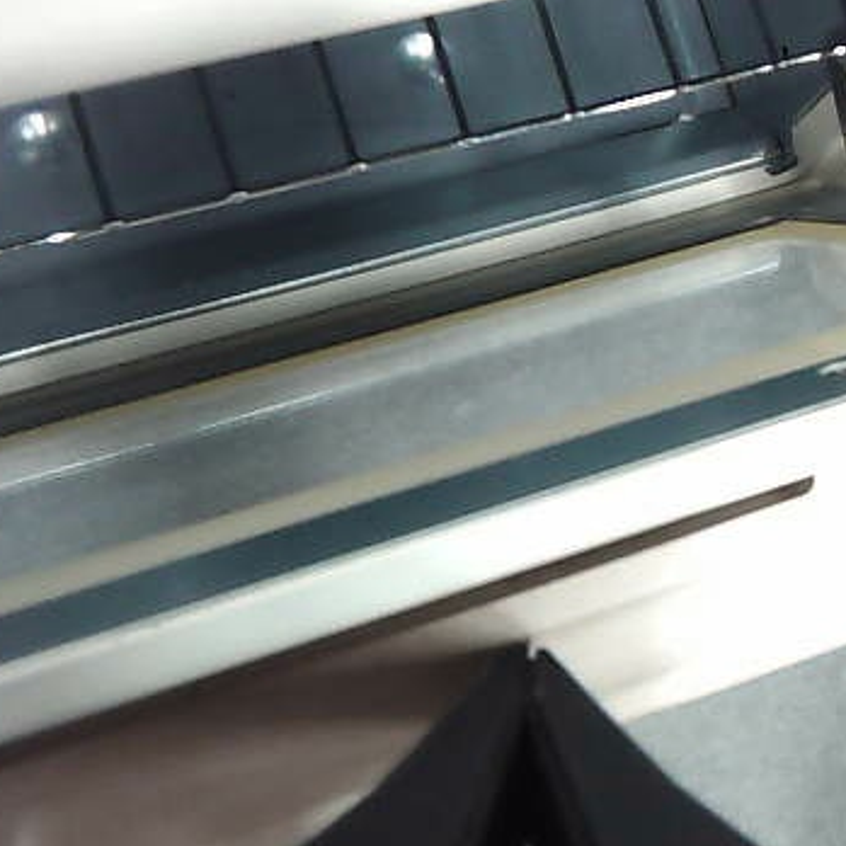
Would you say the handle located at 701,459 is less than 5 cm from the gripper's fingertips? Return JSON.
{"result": true}
